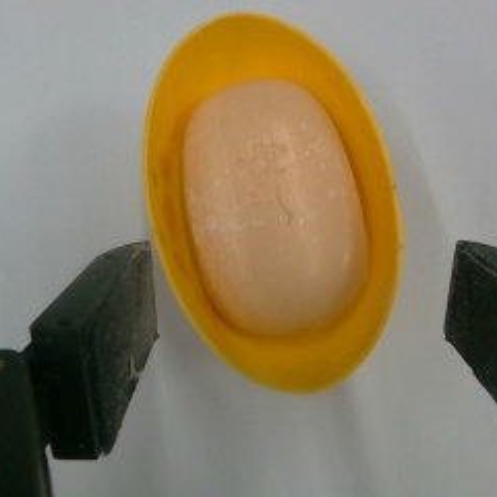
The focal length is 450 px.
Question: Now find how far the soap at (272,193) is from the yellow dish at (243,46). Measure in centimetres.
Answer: 6.3 centimetres

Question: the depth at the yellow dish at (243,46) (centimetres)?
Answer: 16.7 centimetres

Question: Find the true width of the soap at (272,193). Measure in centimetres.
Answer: 5.5 centimetres

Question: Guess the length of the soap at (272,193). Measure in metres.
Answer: 0.088 metres

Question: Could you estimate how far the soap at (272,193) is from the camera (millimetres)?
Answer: 144 millimetres

